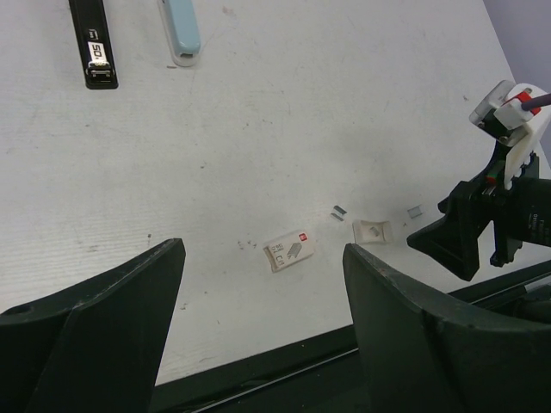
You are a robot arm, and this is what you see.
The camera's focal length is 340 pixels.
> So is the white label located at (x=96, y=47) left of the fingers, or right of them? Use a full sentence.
To line up with the white label located at (x=96, y=47), the gripper must shift left.
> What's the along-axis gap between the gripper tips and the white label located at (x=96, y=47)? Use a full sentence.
The forward offset of the white label located at (x=96, y=47) from the gripper's fingertips along the gripper's axis is 25.9 centimeters.
